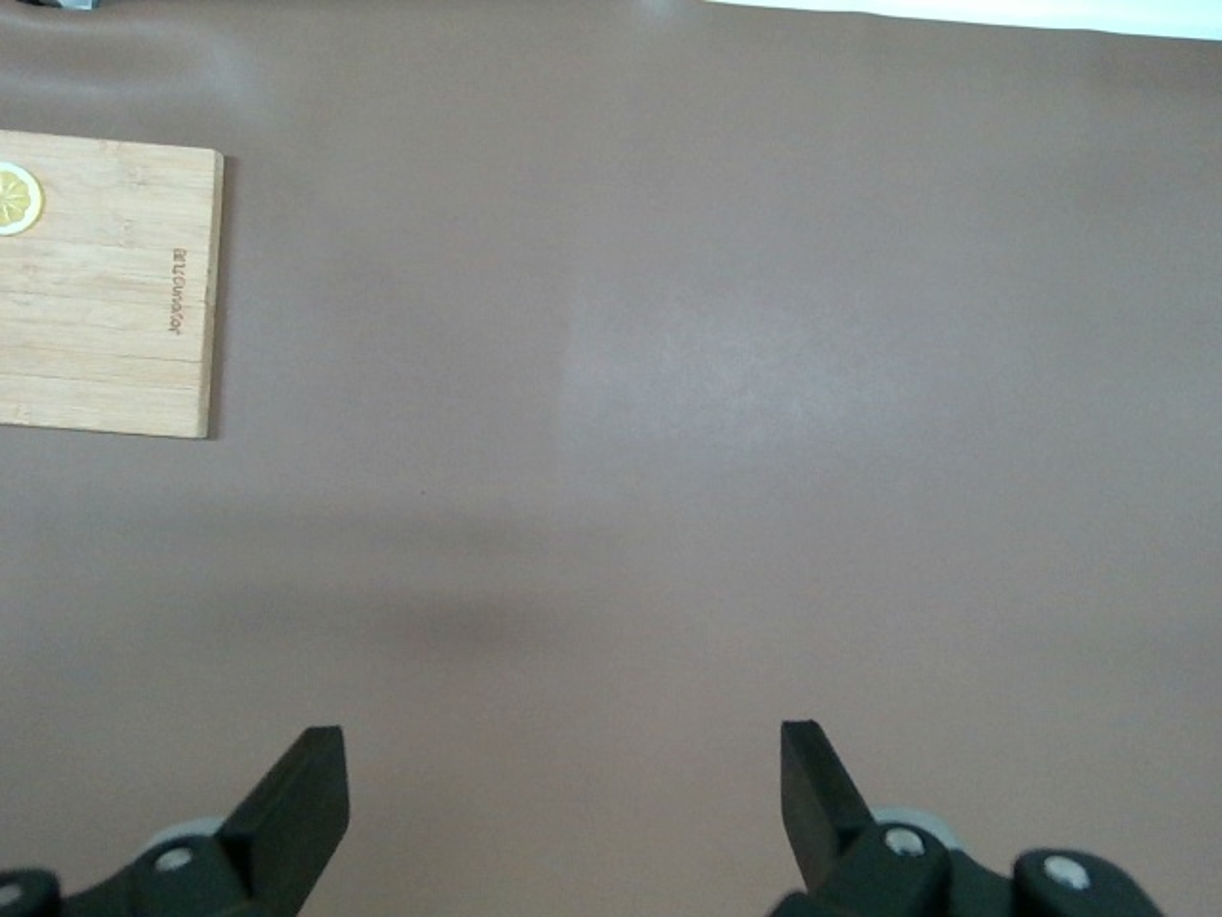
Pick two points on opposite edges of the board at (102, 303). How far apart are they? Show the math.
True span ~ 23.4 cm
Opposite edges: (96, 428), (112, 142)
Span in pixels = sqrt((112 - 96)**2 + (428 - 142)**2) = 286 px
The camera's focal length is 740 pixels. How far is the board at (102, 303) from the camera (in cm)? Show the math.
Distance from the camera = focal length * true span / span in pixels = 740 * 23.4 / 286 = 60.5 cm
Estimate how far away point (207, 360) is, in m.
0.610
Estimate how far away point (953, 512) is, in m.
0.633
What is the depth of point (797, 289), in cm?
62.5
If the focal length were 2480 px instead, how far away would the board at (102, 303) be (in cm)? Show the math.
Distance from the camera = focal length * true span / span in pixels = 2480 * 23.4 / 286 = 202.9 cm
